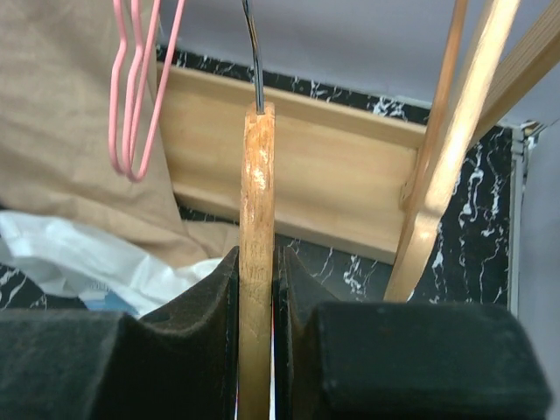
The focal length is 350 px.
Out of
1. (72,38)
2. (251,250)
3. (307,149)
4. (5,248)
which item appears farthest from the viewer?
(307,149)

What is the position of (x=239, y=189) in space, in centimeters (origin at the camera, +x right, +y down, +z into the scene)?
(-7.0, -4.0, 58.1)

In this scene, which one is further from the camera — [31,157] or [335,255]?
[335,255]

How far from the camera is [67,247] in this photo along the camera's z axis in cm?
32.0

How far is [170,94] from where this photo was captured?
0.66 metres

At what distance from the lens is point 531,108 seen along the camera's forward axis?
63.6 cm

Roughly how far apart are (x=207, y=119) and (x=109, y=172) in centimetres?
25.2

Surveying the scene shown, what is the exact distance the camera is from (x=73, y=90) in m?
0.40

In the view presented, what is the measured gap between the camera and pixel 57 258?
0.32 meters

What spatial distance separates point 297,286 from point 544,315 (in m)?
0.56

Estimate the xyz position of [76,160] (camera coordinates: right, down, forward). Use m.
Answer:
(-0.240, -0.062, 0.400)

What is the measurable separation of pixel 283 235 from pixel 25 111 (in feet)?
1.20

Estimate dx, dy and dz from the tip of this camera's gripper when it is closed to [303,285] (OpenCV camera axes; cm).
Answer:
(1.4, 0.3, -5.4)

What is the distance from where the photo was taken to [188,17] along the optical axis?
0.66m

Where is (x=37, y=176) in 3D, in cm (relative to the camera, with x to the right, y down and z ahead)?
(-26.2, -4.0, 36.6)

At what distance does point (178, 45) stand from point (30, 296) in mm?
542

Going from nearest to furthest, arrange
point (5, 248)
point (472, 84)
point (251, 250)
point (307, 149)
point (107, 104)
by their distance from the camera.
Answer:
1. point (251, 250)
2. point (472, 84)
3. point (5, 248)
4. point (107, 104)
5. point (307, 149)

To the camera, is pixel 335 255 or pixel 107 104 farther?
pixel 335 255

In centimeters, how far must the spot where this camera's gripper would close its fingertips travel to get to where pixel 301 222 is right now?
36.2

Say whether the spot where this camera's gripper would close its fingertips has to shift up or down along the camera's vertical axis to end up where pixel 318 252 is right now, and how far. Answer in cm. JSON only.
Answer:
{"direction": "down", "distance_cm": 4.5}

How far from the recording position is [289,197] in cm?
57.8

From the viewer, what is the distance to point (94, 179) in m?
0.41

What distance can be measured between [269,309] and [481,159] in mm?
642

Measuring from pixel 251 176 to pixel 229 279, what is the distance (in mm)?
33

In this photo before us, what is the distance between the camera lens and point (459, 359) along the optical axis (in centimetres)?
3.1

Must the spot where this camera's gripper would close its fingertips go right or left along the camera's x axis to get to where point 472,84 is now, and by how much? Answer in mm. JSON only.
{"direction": "right", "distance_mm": 88}

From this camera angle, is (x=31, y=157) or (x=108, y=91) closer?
(x=31, y=157)
